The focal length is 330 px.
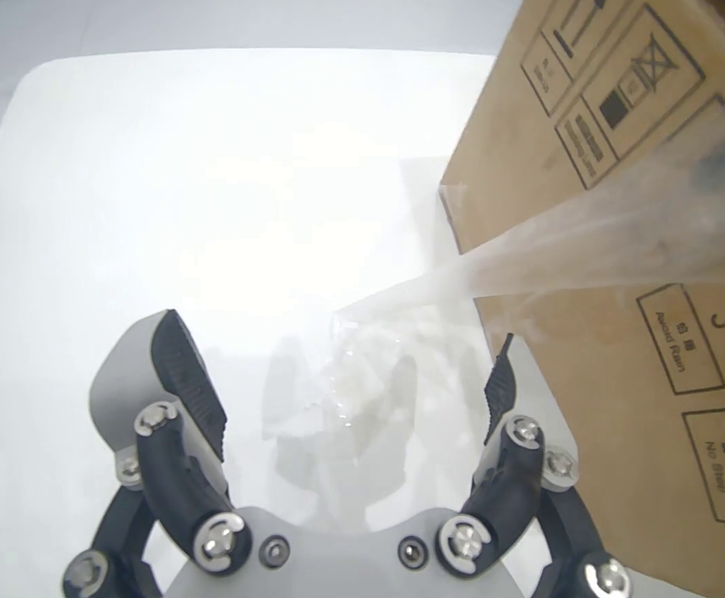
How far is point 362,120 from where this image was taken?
0.899 feet

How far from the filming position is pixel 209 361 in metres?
0.189

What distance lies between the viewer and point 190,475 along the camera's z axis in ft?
0.223

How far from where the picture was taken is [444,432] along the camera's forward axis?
18.7 cm

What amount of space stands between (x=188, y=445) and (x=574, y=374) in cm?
14.9

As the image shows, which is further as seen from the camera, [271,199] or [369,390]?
[271,199]

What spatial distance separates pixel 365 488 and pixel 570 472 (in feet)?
0.400

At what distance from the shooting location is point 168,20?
3.924ft

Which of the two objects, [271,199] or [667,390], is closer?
[667,390]

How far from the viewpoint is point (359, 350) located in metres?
0.201

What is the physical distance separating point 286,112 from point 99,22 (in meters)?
1.568

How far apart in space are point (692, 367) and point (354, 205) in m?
0.200

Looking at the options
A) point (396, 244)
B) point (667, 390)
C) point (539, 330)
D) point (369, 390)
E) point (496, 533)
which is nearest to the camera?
point (496, 533)

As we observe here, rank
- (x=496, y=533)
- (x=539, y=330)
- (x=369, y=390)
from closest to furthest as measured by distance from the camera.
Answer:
(x=496, y=533), (x=539, y=330), (x=369, y=390)

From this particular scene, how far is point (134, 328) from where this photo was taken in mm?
93

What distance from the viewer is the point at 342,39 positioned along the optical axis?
4.142ft

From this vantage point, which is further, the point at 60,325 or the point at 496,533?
the point at 60,325

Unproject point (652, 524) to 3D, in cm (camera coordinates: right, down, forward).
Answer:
(10.3, 7.9, 10.6)

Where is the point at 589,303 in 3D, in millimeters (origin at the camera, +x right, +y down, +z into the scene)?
(88, 2, 130)

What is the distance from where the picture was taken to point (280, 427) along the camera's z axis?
0.179m

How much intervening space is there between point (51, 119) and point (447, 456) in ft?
1.254

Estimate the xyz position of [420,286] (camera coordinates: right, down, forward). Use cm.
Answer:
(3.8, -0.8, 22.2)

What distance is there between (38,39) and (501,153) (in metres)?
1.798
